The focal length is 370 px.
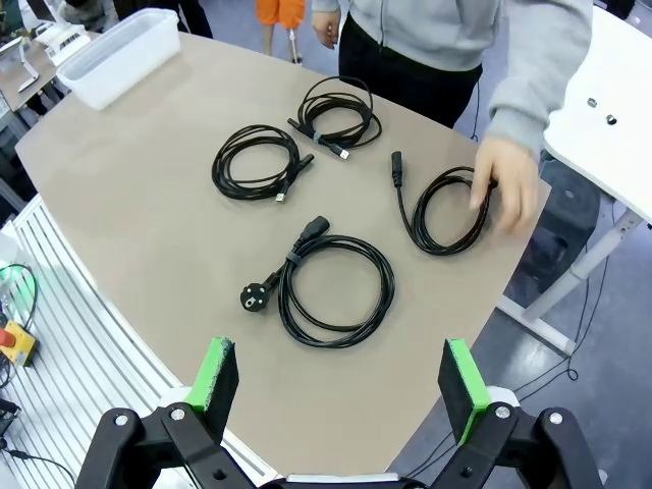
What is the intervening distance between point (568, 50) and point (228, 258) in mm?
591

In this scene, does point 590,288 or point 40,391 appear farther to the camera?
point 590,288

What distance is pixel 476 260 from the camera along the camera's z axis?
0.50 metres

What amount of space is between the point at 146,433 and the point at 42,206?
1088 mm

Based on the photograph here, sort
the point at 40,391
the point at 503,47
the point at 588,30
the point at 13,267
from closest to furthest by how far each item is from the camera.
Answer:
1. the point at 588,30
2. the point at 40,391
3. the point at 13,267
4. the point at 503,47

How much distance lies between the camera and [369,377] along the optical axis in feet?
1.43

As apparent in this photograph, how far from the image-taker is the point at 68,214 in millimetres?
607

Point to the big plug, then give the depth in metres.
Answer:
(256, 296), 0.455 metres

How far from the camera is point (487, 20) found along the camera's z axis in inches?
23.87

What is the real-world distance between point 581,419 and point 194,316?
140.1cm

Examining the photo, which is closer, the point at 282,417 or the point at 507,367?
the point at 282,417

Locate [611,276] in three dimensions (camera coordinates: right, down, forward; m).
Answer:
(1.275, 0.108, 1.326)

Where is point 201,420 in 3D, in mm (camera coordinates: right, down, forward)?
(-35, 46, 91)

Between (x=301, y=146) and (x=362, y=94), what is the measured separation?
0.578ft

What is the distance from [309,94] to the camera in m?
0.69

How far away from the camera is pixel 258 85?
724mm

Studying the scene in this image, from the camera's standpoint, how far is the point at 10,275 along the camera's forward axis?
0.71 m

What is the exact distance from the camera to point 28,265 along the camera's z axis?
73.9 cm
